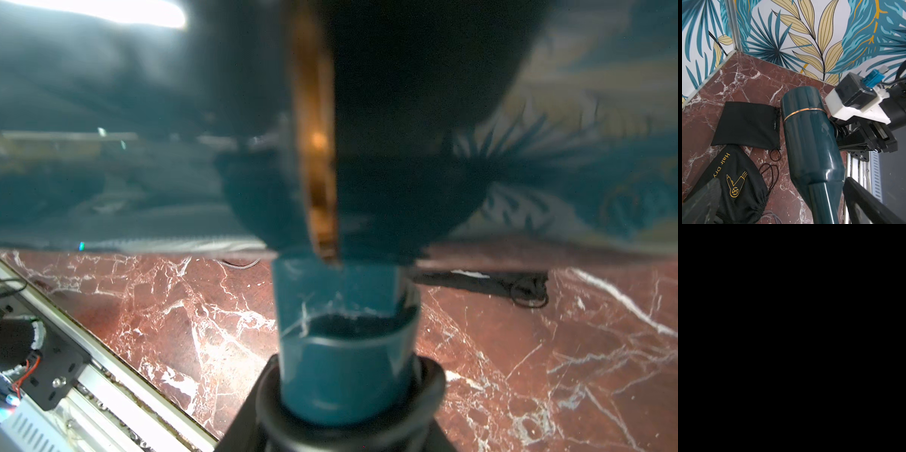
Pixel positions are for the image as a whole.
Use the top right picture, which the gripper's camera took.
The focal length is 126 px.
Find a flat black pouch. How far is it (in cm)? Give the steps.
Location: (748, 124)
Opposite edges: (718, 123), (779, 127)
Size in pixels = sqrt((779 - 718)^2 + (127 - 123)^2) = 61 px
Actual size ≈ 24.3 cm
Depth = focal length * actual size / size in pixels = 126 * 24.3 / 61 = 50.2 cm
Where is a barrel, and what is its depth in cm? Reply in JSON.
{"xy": [808, 139], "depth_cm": 14.4}
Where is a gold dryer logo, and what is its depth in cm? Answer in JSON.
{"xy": [736, 185], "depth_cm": 36.8}
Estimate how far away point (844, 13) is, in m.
0.512
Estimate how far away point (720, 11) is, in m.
0.610
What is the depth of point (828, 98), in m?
0.169
